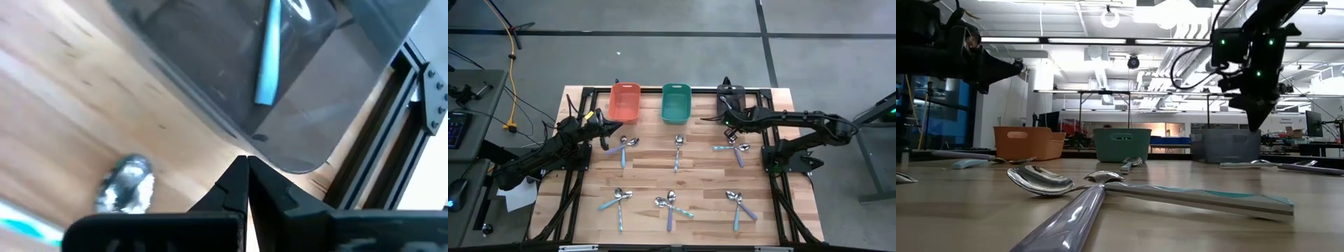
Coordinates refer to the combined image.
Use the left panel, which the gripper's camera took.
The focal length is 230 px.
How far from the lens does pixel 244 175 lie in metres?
0.08

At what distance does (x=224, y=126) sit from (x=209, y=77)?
42 mm

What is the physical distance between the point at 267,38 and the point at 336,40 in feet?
0.24

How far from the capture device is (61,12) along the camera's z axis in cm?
14.7

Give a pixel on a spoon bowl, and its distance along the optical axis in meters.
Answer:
(127,185), 0.158 meters

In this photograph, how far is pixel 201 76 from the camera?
7.12 inches

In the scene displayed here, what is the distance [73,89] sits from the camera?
0.15m

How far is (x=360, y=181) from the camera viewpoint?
0.759 feet

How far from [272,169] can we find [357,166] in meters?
0.19

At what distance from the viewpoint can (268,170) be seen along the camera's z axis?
8.6 cm

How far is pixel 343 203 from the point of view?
0.22 meters

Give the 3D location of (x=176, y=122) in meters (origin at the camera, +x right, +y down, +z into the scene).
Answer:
(-0.039, -0.003, 0.175)

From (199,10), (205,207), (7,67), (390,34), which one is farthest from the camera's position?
(390,34)

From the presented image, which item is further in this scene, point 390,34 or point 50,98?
point 390,34

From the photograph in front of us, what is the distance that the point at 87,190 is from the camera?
153 mm

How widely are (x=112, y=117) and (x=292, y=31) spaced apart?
0.550 ft

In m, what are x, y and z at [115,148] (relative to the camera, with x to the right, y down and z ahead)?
(-0.079, 0.015, 0.160)

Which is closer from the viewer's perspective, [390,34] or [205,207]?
[205,207]
